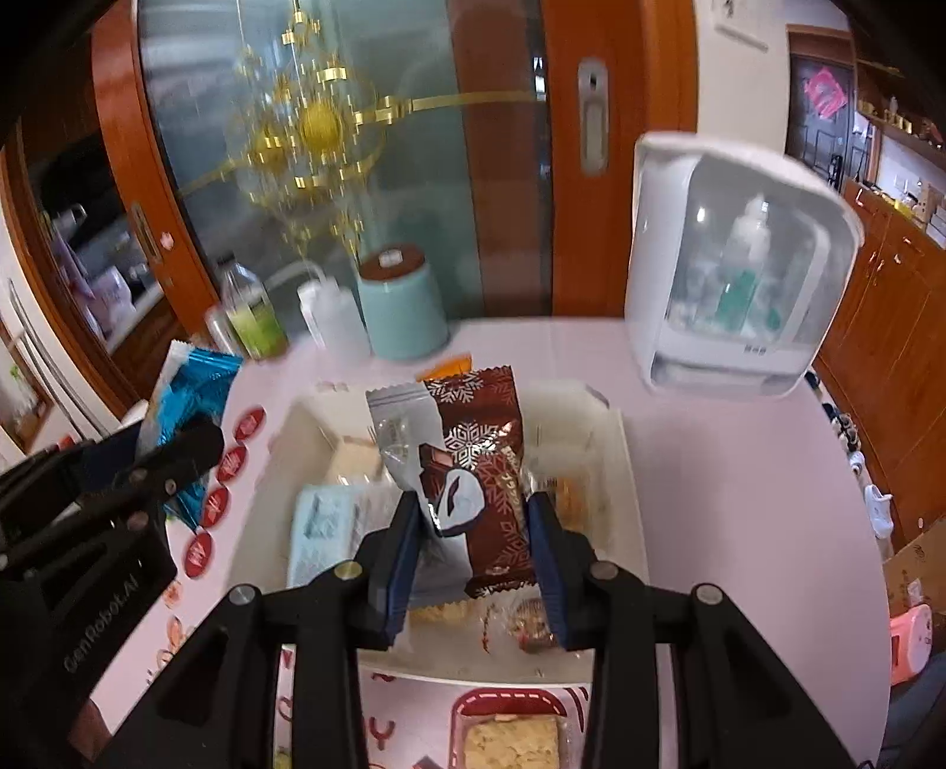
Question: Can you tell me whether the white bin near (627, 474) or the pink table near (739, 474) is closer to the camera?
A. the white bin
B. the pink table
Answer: A.

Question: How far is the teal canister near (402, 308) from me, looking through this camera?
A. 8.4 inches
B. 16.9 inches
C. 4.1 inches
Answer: B.

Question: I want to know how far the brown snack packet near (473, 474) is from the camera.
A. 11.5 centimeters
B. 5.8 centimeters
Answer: A.

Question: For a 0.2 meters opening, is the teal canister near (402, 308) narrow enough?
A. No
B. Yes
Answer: B.

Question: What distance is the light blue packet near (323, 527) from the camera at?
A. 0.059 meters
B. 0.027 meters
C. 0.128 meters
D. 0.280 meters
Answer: D.

